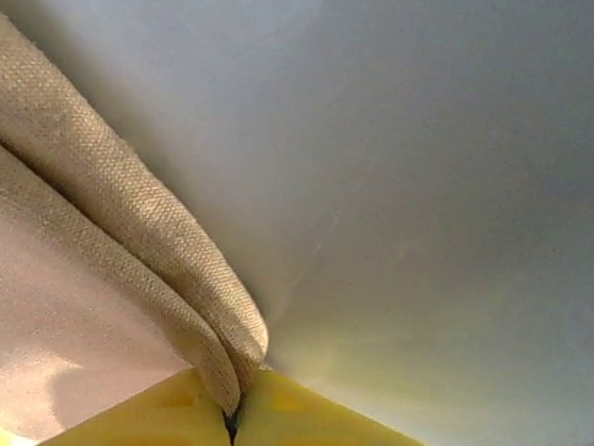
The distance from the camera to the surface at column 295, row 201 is 6 centimeters.
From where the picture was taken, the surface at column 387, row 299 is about 7 centimeters away.
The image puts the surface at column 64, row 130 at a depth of 7 centimeters.
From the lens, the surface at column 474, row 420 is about 8 centimeters away.
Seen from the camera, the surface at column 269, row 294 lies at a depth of 8 centimeters.
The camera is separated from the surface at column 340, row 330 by 8 centimeters.
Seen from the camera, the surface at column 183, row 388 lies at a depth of 8 centimeters.
